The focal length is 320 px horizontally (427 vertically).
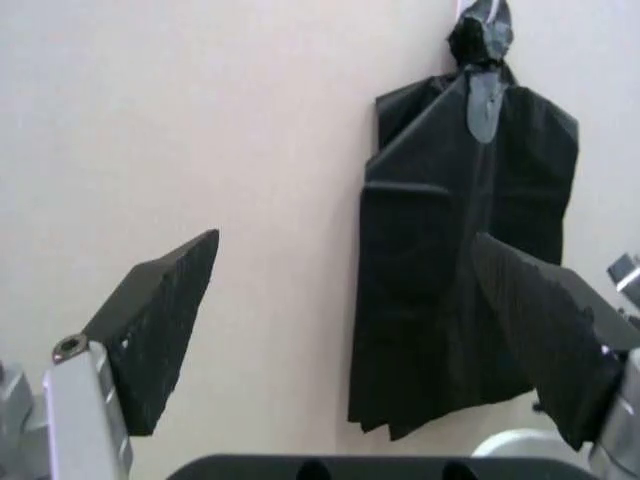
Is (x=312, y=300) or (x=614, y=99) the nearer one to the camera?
(x=312, y=300)

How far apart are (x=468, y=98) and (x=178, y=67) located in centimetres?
32.7

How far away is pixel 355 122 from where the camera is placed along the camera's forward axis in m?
0.396

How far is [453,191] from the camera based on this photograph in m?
0.401

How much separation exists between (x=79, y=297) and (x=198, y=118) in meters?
0.190

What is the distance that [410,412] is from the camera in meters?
0.437

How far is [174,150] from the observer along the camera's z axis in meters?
0.344

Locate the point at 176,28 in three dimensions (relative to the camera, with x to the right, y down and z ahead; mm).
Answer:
(-144, -162, 326)

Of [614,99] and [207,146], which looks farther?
[614,99]

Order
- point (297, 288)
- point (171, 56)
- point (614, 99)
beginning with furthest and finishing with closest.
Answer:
point (614, 99)
point (297, 288)
point (171, 56)

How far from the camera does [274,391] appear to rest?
1.379 feet

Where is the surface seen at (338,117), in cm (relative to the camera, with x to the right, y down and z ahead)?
(2.4, -11.1, 38.9)

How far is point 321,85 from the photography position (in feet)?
1.237

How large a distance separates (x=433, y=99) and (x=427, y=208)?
0.328ft

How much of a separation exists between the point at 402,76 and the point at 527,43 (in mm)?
197

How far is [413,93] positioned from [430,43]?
0.191 ft

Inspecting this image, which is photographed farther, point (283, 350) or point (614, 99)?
point (614, 99)

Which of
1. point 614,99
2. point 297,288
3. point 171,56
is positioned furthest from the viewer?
point 614,99

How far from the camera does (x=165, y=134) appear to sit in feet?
1.112

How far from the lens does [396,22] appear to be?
0.391 m

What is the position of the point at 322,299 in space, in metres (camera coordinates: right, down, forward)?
(0.005, 0.056, 0.419)

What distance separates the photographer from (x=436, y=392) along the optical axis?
44.1cm

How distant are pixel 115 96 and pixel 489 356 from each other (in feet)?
1.693
